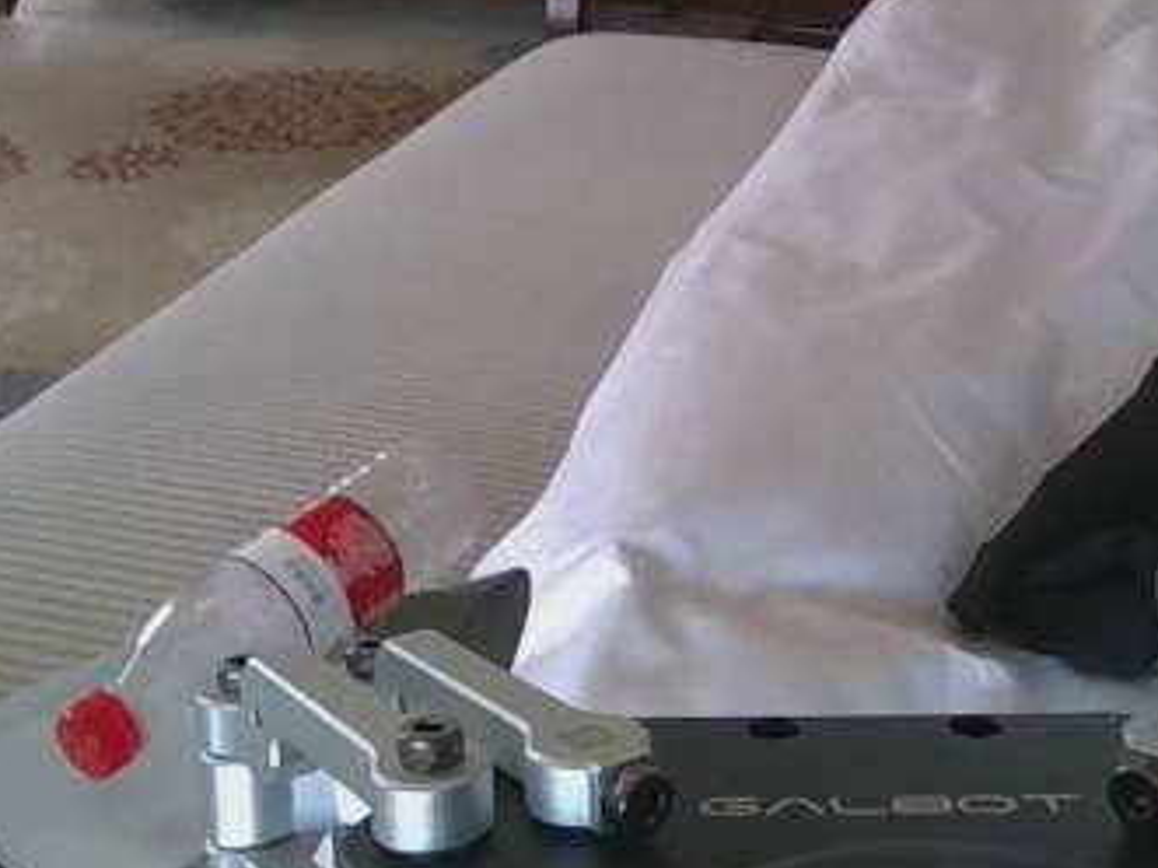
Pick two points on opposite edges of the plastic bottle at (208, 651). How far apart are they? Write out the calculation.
True span: about 21.3 cm
Edges: (60, 751), (462, 483)
Apparent span = sqrt((462 - 60)^2 + (751 - 483)^2) = 483 px
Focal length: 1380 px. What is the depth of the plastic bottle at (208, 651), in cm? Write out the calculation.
Distance = focal length * true span / apparent span = 1380 * 21.3 / 483 = 60.9 cm
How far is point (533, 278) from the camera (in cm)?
105.0
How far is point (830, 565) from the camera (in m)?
0.390
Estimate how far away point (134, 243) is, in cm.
220.3
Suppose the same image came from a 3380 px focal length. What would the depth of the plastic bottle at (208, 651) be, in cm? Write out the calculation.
Distance = focal length * true span / apparent span = 3380 * 21.3 / 483 = 149.1 cm
